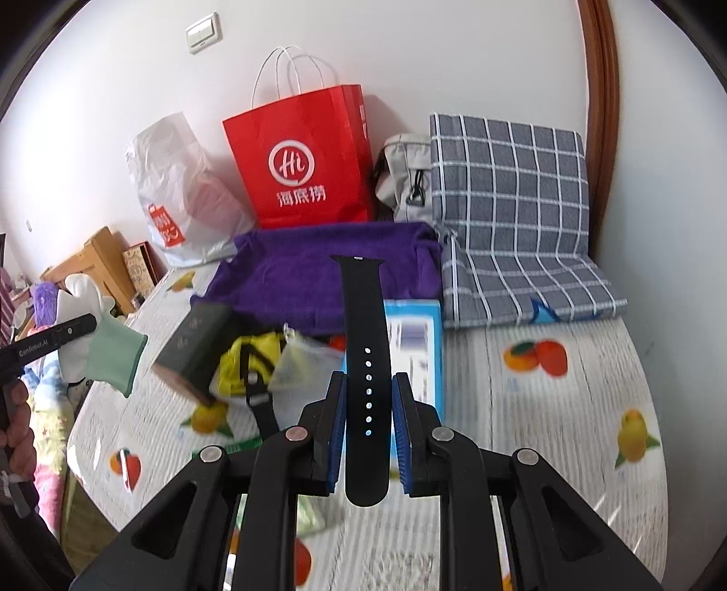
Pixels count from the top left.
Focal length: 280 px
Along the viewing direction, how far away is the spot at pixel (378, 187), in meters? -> approx. 0.471 m
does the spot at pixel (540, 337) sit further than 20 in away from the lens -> no
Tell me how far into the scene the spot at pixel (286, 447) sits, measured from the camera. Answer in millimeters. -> approx. 67 mm
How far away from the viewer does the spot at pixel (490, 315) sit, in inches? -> approx. 11.8 in
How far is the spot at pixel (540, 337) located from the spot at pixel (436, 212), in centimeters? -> approx. 21.6 cm
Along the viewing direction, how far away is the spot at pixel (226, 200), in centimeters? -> approx. 47.7 cm
